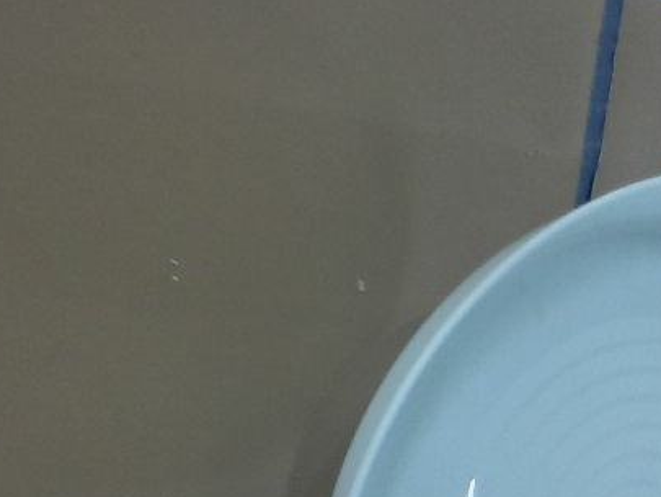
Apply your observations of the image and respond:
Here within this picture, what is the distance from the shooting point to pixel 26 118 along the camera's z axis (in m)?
0.247

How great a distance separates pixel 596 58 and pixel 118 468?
0.847ft

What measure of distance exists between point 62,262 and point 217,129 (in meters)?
0.072

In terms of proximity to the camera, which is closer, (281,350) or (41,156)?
(41,156)

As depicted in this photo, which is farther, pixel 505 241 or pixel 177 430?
pixel 505 241

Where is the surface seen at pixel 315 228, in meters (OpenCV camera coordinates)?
(-0.006, -0.008, 0.293)

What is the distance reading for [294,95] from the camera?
285 millimetres

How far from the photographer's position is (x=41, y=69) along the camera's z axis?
0.812ft

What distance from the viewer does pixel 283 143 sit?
285mm

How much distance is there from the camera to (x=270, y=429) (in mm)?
292

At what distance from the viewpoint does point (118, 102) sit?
25.9 centimetres

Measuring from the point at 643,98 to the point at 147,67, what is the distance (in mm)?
222

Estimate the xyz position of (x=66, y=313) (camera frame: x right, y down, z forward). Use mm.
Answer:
(-91, 22, 257)

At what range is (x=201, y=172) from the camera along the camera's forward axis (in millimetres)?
273

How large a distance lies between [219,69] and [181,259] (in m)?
0.069

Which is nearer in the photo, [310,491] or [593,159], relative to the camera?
[310,491]

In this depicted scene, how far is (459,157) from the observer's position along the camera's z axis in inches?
12.49

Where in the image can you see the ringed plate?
[591, 427]
